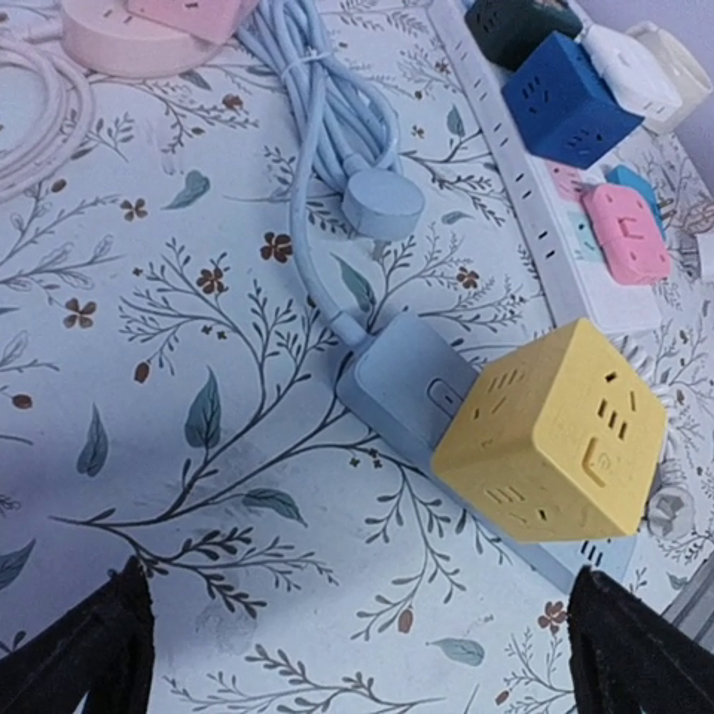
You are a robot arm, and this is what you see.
approach-axis distance from fingertips to the blue cube socket at pixel 567,115: 8.8 inches
jaw tip to the white power strip at pixel 580,289 distance: 8.9 inches
the pink adapter at pixel 626,231 depth from viewpoint: 10.8 inches
the pink adapter at pixel 626,231 vertical alignment error from the tool axis, hand camera: up 1.3 inches
